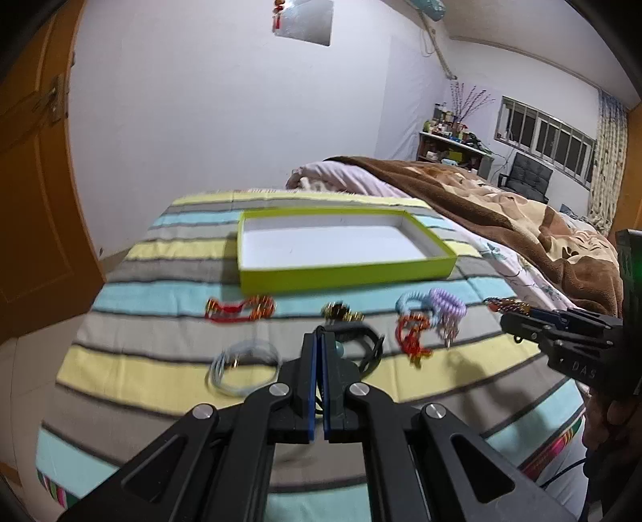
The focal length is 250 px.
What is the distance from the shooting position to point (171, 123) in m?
0.858

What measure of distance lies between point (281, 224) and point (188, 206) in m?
0.217

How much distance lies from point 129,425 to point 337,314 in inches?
8.38

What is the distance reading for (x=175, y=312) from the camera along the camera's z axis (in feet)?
0.715

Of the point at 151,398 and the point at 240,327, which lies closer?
the point at 151,398

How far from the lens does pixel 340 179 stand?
0.718 m

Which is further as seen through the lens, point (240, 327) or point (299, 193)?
point (299, 193)

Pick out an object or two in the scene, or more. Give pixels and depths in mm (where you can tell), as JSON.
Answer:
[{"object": "red bracelet", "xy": [241, 311]}, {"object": "grey hair tie", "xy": [245, 363]}, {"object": "lime green box", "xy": [345, 276], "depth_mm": 262}]

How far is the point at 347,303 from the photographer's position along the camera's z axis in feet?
0.841

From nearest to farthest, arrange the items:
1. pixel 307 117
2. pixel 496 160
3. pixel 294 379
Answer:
1. pixel 294 379
2. pixel 307 117
3. pixel 496 160

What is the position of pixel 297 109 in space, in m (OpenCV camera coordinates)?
(-0.120, -0.985, 1.217)

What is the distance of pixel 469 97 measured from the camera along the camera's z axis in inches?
68.09

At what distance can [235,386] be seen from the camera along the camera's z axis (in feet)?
0.556

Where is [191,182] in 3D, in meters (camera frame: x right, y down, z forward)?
(-0.657, -0.489, 1.104)

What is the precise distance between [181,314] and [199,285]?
4.5cm

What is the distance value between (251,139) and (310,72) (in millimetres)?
572

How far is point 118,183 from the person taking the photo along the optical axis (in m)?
0.840

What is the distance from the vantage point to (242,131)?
1.116 metres
